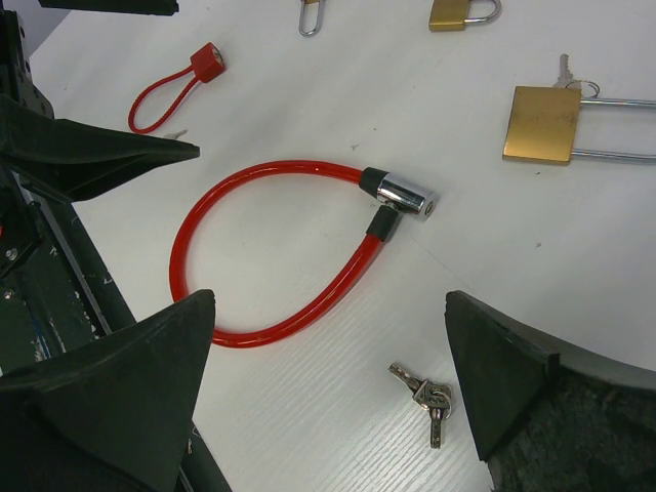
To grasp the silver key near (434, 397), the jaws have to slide right.
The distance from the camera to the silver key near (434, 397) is twenty-seven centimetres.
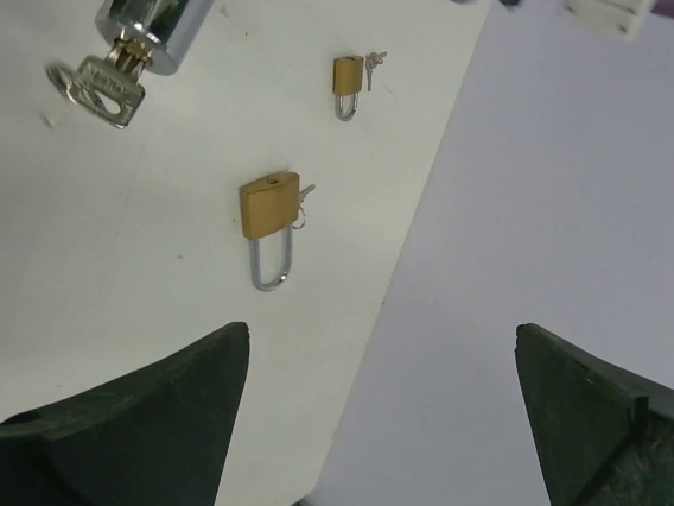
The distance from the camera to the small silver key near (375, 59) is forty-seven centimetres.
